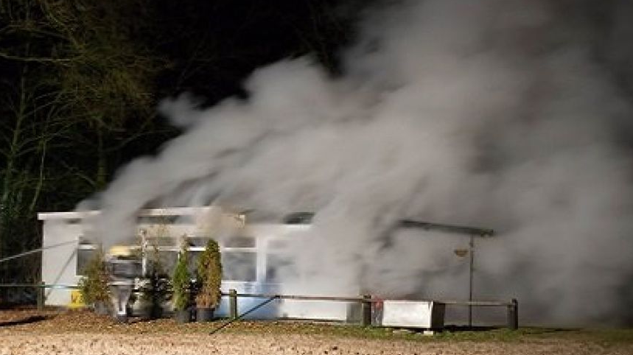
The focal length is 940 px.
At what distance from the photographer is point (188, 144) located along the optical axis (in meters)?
19.4

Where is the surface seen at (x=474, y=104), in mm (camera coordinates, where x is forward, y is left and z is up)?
(15510, -2608, 1213)

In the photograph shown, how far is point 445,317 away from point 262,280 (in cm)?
453

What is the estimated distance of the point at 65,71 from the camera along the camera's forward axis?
1037 inches

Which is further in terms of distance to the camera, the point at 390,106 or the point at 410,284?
the point at 410,284

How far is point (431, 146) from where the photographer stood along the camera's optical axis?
54.1ft

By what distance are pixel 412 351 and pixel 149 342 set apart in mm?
4675

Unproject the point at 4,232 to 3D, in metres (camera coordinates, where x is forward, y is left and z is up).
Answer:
(30.05, 9.85, -1.73)

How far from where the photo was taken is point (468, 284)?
22240 mm

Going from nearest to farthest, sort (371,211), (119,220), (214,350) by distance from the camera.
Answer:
(214,350) → (371,211) → (119,220)

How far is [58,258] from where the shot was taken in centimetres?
2669

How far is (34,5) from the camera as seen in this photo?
23596mm

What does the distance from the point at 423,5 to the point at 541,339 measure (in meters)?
6.77

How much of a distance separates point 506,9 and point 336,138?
411cm

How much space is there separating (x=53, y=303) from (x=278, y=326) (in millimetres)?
9035

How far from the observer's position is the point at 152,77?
25.3 m

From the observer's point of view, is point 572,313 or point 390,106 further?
point 572,313

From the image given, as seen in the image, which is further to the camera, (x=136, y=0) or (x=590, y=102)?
(x=136, y=0)

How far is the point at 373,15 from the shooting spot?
17.0m

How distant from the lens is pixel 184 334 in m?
18.2

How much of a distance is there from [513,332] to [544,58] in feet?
20.4

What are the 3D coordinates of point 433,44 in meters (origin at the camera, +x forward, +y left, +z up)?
(15.45, -1.93, 2.19)

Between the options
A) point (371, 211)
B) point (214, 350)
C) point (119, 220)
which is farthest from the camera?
point (119, 220)
